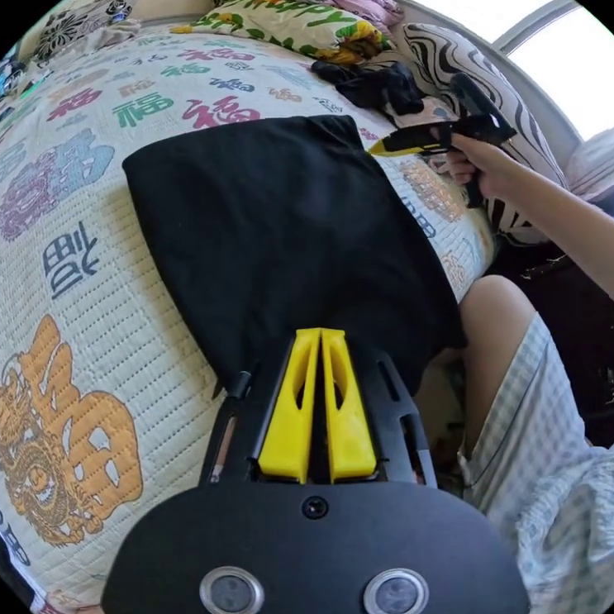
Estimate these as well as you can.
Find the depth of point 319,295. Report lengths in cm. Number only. 25.4
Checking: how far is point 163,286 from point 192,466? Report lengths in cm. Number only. 17.4
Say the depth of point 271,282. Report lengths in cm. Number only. 23.9
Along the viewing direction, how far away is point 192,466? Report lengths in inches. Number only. 6.4
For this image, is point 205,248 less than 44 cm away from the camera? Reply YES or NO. YES
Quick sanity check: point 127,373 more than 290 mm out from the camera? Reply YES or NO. NO
